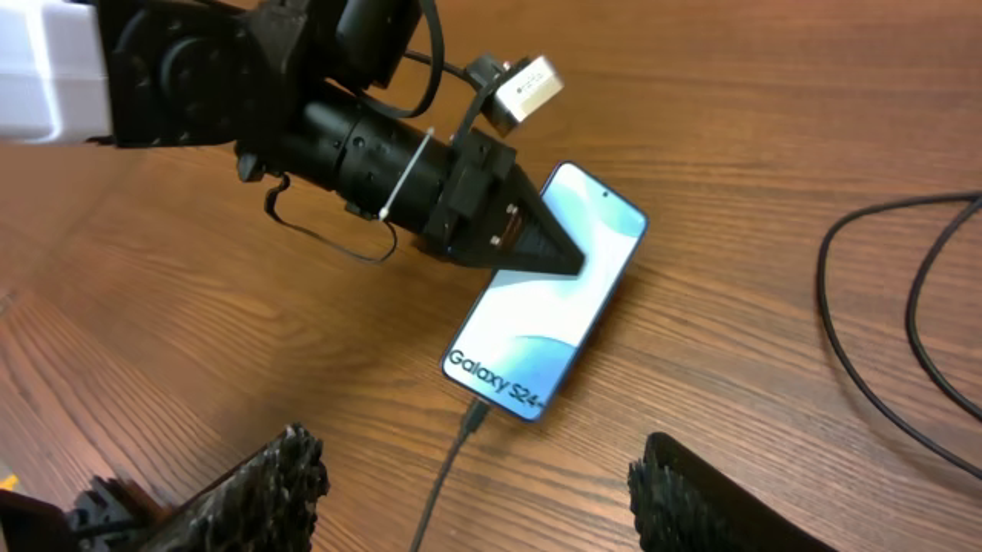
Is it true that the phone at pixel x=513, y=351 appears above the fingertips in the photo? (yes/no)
yes
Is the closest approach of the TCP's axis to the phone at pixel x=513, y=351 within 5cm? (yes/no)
no
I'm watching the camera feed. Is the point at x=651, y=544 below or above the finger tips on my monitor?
below
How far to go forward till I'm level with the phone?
19.1cm
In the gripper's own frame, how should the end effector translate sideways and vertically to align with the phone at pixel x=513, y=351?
1.5cm to the right, 10.2cm down
